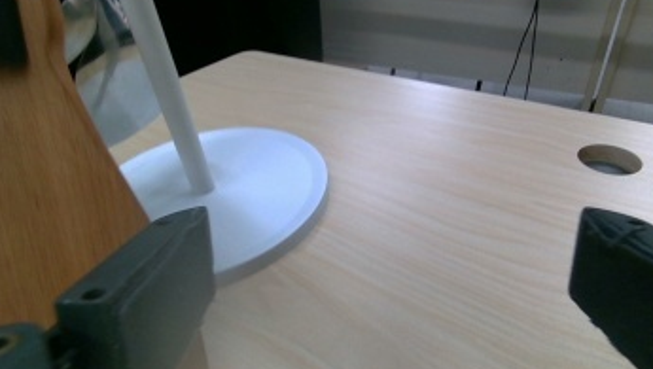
1. Distance between pixel (x=534, y=87) and pixel (x=156, y=114) please
Give it in cm.
~130.1 cm
2. Please report the distance between the lens and pixel (x=315, y=165). Give it in cm.
~35.8 cm
3. Depth of pixel (x=156, y=114) from the viewer (cm)?
~37.3 cm
